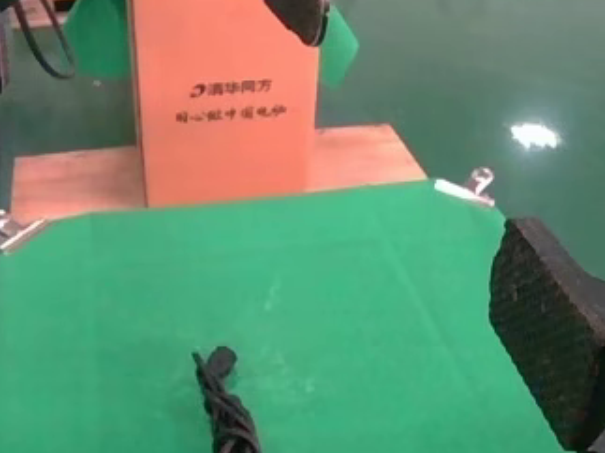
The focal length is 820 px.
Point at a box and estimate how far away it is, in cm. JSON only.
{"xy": [227, 70], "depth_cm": 174.4}
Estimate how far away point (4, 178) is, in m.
2.34
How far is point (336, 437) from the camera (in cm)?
69.3
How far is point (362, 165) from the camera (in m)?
2.07
